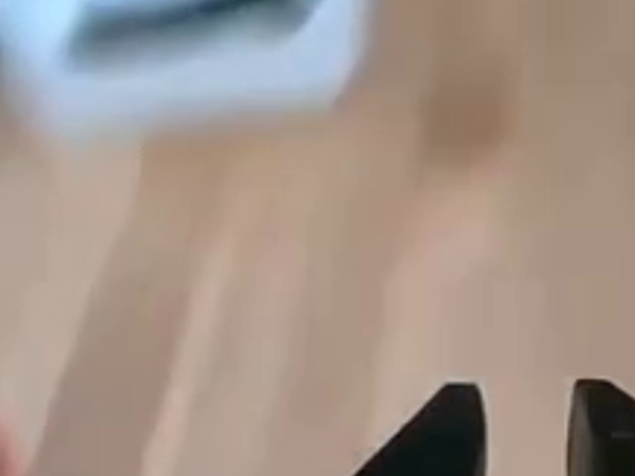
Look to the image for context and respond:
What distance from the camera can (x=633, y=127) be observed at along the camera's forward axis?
0.50 metres

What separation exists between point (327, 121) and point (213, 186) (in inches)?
2.82

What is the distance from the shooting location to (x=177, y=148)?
50.0 centimetres

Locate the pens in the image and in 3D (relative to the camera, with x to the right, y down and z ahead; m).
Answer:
(183, 7), at (-0.069, -0.121, 0.516)

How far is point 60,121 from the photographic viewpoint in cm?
51.2

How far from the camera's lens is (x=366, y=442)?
0.40 m

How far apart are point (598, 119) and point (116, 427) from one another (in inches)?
11.60

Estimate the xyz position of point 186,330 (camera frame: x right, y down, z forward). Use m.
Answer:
(-0.057, 0.042, 0.439)

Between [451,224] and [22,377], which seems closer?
[22,377]

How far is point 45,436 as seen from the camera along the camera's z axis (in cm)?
41.1

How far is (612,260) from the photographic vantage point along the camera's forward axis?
455 mm

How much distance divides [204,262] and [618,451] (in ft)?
1.27

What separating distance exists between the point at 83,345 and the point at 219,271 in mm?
68

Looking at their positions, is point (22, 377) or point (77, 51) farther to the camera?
point (77, 51)

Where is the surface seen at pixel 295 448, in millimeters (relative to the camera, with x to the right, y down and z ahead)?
(-8, 89, 405)

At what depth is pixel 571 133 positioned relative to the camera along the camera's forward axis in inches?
19.76

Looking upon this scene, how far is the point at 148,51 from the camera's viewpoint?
466 millimetres
